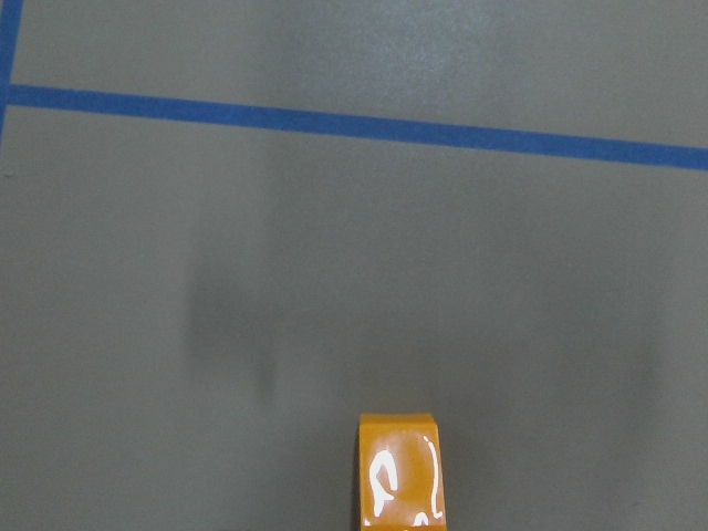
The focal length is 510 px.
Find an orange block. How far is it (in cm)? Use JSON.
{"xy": [402, 497], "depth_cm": 18.9}
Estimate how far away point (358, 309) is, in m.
0.227
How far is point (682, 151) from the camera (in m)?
0.228
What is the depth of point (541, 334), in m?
0.225
